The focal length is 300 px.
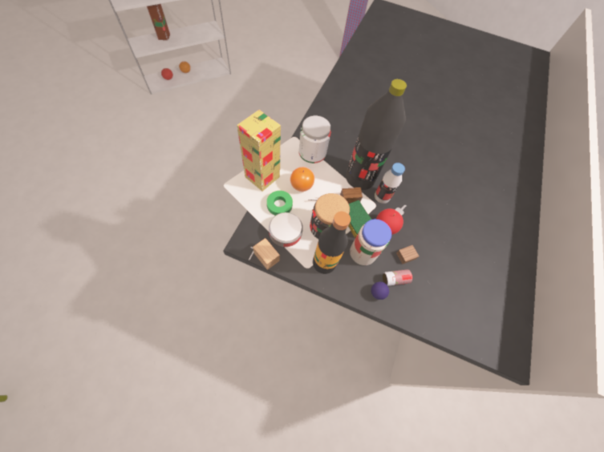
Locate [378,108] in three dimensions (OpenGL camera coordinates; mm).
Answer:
(161, 248, -641)

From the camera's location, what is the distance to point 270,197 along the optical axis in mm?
803

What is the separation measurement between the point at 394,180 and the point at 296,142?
0.329 metres

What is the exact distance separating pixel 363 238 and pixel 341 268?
0.125m

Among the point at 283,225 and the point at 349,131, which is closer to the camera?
the point at 283,225

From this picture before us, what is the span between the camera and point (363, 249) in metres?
0.680

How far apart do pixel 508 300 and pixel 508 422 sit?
1.134m

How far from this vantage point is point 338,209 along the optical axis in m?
0.700

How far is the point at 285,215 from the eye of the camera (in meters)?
0.763

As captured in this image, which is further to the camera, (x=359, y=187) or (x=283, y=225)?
(x=359, y=187)

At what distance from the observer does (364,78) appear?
1075 mm

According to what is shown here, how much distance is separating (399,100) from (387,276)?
386mm

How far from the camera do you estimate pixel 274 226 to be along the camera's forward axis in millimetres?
748

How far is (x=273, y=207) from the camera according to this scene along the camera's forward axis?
0.789 meters

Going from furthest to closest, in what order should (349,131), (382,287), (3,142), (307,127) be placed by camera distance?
(3,142)
(349,131)
(307,127)
(382,287)

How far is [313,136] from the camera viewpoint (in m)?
0.790

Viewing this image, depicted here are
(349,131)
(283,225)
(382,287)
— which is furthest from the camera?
(349,131)

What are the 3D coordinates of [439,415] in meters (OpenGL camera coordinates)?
(0.654, -0.900, -1.432)

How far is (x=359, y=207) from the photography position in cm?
79.9

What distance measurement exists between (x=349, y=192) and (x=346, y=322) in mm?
994

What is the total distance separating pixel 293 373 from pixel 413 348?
57.6 centimetres

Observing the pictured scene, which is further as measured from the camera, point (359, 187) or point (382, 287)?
point (359, 187)

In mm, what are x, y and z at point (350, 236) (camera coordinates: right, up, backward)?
(127, -28, -789)
